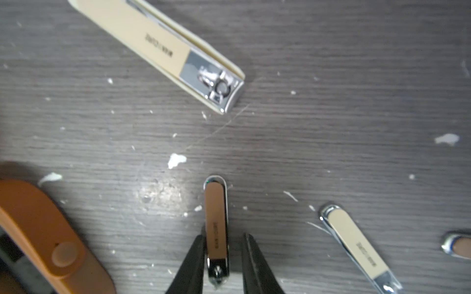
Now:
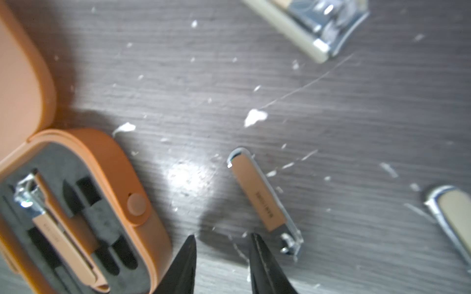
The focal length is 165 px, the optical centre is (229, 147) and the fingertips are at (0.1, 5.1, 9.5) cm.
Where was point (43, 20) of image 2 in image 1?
out of view
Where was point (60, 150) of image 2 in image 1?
out of view
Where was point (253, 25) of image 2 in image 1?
[163, 83]
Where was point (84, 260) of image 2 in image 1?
out of view
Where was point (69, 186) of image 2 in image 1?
out of view
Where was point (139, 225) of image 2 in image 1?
[68, 275]
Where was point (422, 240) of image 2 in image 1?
[324, 250]
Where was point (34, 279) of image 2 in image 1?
out of view
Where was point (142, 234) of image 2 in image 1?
[72, 285]
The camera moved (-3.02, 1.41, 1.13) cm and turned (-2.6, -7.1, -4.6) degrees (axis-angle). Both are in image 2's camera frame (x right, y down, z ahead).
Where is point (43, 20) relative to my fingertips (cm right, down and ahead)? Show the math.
Same point in image 1: out of view, so can't triangulate
Depth ≈ 8.9 cm
Right of the camera ≈ -10.0 cm
Down from the camera ≈ -6.4 cm
Offset = (right, down, depth) - fingertips = (-10.0, -6.4, 8.9) - (0.1, 5.1, 9.5) = (-10.1, -11.5, -0.6) cm
Between the fingers? no
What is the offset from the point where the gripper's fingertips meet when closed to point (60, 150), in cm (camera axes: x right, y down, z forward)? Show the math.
Same point in image 1: out of view, so can't triangulate
Depth ≈ 8.7 cm
Right of the camera = (x - centre x) * depth / focal length = (60 - 229) * 8.7 / 165 = -8.9 cm
Down from the camera = (y - centre y) * depth / focal length = (150 - 147) * 8.7 / 165 = 0.2 cm
Offset = (right, down, depth) - fingertips = (-8.9, 0.2, 8.7) - (0.1, 5.1, 9.5) = (-9.0, -4.9, -0.8) cm
Between the fingers? no
